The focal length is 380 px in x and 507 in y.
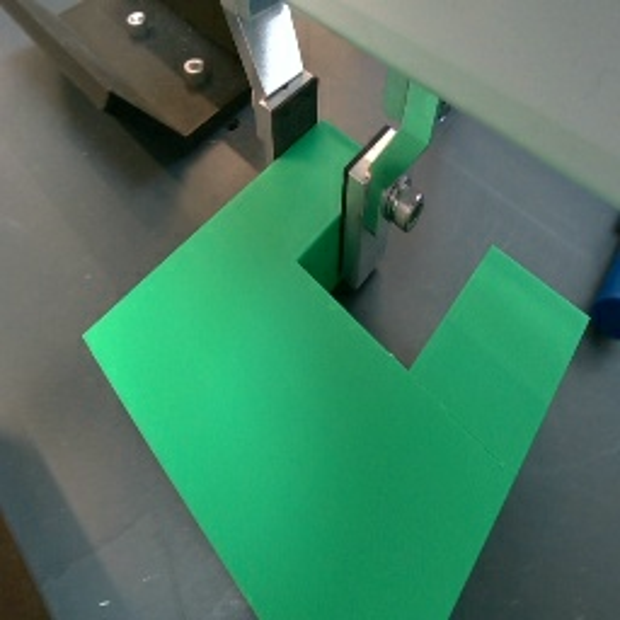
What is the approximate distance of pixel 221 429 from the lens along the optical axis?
93mm

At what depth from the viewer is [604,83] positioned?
0.05 m

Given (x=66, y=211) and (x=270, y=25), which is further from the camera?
(x=66, y=211)

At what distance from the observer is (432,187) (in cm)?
17.0

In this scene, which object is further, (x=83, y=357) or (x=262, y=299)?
(x=83, y=357)

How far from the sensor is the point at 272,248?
11.8cm

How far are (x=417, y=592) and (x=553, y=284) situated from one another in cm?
11.6

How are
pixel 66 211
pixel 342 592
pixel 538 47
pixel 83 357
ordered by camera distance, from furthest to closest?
1. pixel 66 211
2. pixel 83 357
3. pixel 342 592
4. pixel 538 47

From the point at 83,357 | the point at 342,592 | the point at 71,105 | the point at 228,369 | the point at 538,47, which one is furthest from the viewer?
the point at 71,105

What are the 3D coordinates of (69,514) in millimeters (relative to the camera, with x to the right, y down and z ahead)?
(-70, 46, 112)

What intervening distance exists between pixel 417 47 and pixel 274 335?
0.205 feet

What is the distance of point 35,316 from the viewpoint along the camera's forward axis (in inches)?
5.53

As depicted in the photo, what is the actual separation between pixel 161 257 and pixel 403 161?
0.10m

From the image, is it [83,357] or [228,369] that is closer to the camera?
[228,369]

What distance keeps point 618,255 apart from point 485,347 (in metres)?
0.09

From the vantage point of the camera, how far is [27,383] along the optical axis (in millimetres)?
129

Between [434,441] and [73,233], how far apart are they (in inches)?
5.98

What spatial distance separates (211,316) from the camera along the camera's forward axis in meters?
0.11

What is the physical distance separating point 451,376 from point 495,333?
0.02 m

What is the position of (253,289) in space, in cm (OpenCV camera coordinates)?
(-1.5, -0.4, 11.1)

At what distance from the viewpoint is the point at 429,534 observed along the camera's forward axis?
8.2 cm

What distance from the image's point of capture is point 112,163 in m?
0.17

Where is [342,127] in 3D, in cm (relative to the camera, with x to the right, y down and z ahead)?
(2.0, -6.8, 18.6)
